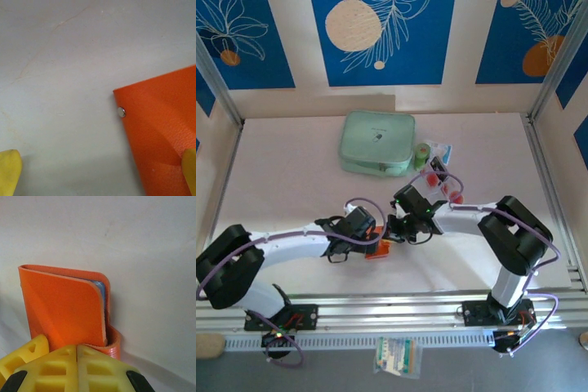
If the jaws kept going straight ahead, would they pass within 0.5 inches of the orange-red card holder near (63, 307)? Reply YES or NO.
NO

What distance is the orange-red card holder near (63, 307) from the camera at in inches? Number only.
3.8

